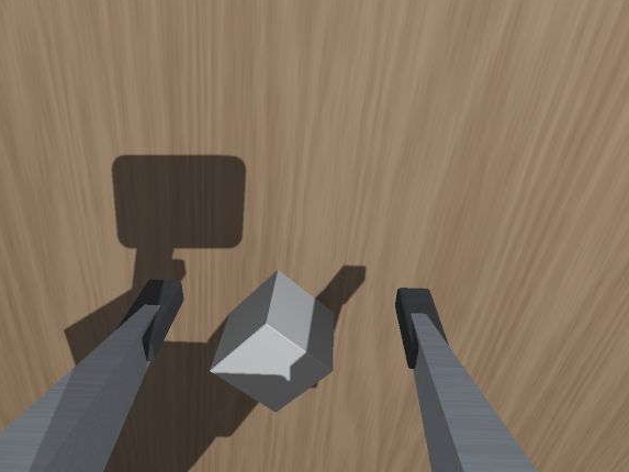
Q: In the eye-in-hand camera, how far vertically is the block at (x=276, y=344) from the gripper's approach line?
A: 0.035 m down
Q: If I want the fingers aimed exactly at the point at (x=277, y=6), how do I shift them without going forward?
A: 0.005 m left, then 0.085 m up
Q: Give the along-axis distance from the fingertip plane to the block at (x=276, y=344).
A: 0.012 m
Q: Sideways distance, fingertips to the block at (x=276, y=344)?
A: 0.008 m left
